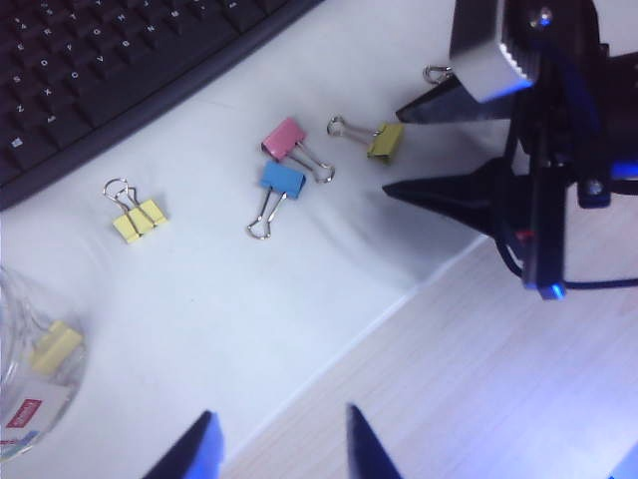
(1) Which side of the fingers is the yellow clip at (384,141) on, and how far over, in centimeters? Just the number. Count right as positive.
Solution: 4.4
(2) Along the gripper's forward direction, how far do the fingertips have left to the yellow clip at (384,141), in centimeters? Just the number.
Solution: 22.2
